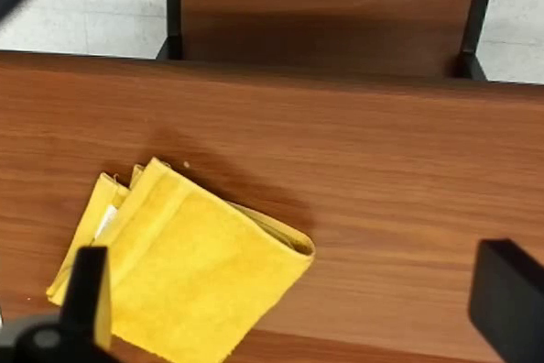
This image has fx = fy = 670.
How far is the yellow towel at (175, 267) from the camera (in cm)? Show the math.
Physical size ≈ 17.5 cm
Edge pixels: (80, 219), (264, 312)
Size in pixels = sqrt((264 - 80)^2 + (312 - 219)^2) = 206 px
Depth = focal length * physical size / size in pixels = 670 * 17.5 / 206 = 56.9 cm
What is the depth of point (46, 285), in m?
0.642
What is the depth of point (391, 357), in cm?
59.8
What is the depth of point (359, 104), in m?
0.476
